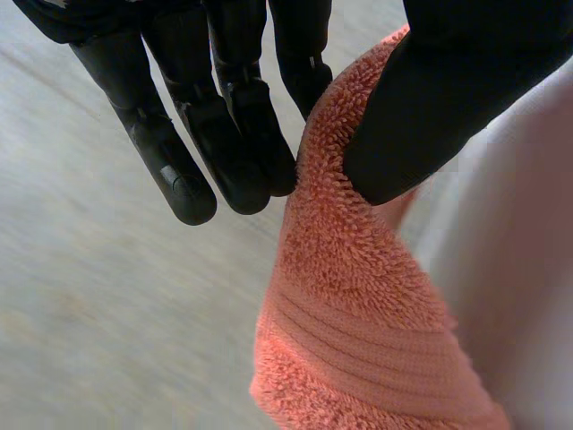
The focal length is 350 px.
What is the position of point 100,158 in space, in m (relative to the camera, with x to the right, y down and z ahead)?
(-0.288, -0.093, 0.540)

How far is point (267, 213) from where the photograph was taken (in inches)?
22.51

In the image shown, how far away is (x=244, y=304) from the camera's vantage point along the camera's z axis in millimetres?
523

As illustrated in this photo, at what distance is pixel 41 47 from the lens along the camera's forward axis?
572 millimetres

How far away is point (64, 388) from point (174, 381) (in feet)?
0.440

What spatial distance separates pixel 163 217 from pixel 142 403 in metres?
0.257

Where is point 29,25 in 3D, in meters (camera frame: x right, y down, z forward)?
(-0.427, -0.320, 0.580)

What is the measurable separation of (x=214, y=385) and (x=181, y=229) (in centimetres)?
22.8

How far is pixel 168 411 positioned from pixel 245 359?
0.119 meters

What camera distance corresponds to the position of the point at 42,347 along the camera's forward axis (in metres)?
0.454

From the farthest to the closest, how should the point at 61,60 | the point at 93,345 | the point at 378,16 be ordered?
the point at 378,16 > the point at 61,60 > the point at 93,345

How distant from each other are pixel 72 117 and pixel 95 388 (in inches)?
15.80

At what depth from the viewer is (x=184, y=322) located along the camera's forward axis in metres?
0.499

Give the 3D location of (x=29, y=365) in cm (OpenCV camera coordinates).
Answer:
(-33.0, 18.9, 44.5)

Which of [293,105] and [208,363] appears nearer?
[208,363]

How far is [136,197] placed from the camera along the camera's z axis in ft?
1.753

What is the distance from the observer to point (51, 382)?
445 mm

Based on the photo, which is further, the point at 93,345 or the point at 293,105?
the point at 293,105

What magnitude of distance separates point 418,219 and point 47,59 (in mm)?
681

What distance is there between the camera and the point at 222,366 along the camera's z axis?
493 millimetres

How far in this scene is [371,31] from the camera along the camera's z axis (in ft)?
2.409

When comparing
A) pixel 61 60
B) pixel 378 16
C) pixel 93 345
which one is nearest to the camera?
pixel 93 345
